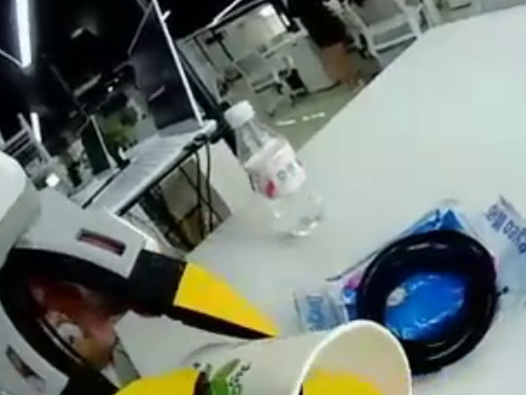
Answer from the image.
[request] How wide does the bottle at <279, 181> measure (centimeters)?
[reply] About 5.8 centimeters, judging by the image.
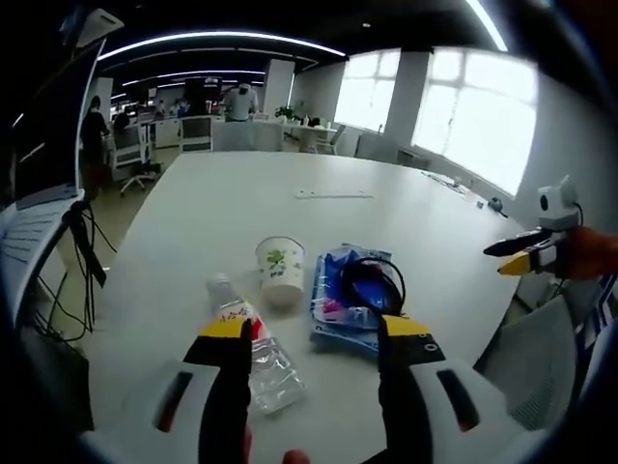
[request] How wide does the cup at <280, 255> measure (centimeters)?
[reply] About 5.7 centimeters, judging by the image.
